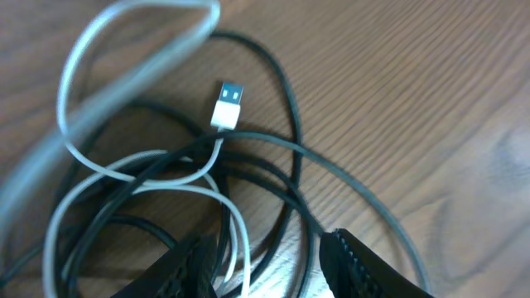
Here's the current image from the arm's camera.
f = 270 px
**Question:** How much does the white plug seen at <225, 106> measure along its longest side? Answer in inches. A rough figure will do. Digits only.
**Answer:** 1

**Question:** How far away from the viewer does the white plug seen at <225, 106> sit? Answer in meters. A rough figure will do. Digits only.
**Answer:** 0.15

